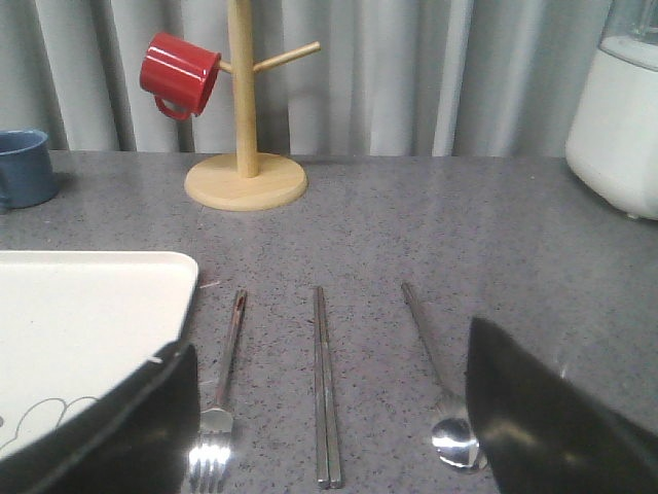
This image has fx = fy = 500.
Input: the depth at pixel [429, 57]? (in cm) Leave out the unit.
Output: 66.5
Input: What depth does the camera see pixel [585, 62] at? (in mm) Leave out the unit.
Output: 659
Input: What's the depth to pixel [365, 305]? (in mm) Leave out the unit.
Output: 434
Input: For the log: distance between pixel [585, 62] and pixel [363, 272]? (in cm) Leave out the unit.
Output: 43.5
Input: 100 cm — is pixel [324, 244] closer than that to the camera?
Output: yes
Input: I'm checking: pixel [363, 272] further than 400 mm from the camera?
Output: yes
